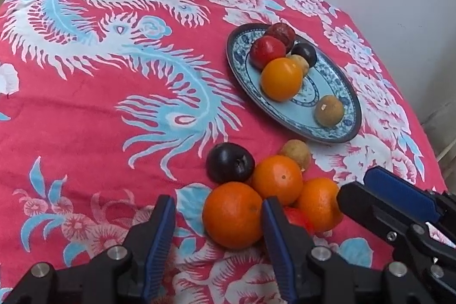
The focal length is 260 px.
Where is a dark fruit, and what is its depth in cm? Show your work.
Pixel: (228, 162)
Opposite edges: (206, 164), (253, 160)
Apparent span = sqrt((253 - 206)^2 + (164 - 160)^2) = 47 px
Actual span ≈ 2.6 cm
Depth = focal length * actual span / apparent span = 260 * 2.6 / 47 = 14.4 cm
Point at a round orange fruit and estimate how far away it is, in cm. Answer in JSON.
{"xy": [231, 214], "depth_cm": 11.8}
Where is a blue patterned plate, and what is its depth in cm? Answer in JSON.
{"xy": [324, 78], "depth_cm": 26.3}
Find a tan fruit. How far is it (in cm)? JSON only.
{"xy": [295, 150], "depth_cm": 16.5}
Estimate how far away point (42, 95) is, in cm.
14.3
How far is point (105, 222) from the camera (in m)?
0.12
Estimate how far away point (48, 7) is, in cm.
18.7
